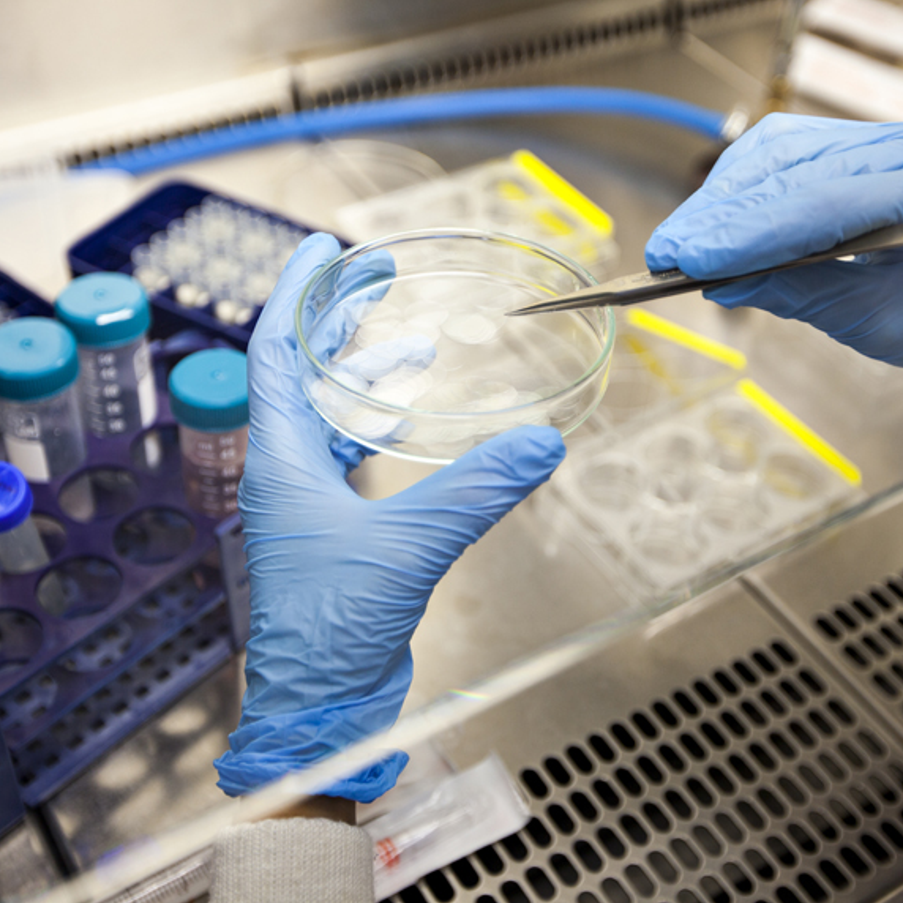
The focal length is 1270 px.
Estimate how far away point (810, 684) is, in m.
0.430
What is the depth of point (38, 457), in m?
0.445
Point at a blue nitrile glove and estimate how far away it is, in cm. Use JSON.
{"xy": [344, 562], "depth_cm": 35.8}
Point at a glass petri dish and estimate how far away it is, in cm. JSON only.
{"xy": [447, 343], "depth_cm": 40.2}
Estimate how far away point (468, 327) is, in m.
0.407
